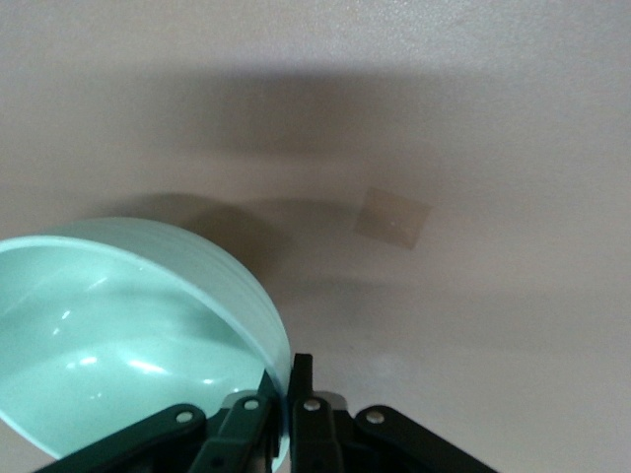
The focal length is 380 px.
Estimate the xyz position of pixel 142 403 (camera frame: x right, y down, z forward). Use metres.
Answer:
(-0.080, 0.075, 0.172)

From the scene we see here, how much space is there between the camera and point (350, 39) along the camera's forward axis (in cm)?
14.5

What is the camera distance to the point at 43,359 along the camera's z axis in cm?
15.4

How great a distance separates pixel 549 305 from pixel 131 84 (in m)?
0.216

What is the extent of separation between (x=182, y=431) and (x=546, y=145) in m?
0.166

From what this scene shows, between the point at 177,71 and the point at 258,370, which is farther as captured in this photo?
the point at 258,370

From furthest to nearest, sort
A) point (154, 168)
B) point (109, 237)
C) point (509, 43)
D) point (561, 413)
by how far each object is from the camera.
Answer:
point (561, 413), point (154, 168), point (509, 43), point (109, 237)

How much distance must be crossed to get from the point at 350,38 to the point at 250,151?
61 mm

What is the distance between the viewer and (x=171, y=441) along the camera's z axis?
101 mm

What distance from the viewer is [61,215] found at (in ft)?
0.622

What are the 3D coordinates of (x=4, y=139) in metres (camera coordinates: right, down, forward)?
(-0.146, -0.046, 0.176)

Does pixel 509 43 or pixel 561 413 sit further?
pixel 561 413

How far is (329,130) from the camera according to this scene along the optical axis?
160 mm

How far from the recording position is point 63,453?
0.151 meters

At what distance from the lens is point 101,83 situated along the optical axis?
16.1cm

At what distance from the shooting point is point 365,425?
4.19 inches

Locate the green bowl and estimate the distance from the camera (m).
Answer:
[119, 335], 0.172 m

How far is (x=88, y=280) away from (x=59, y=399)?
50 mm
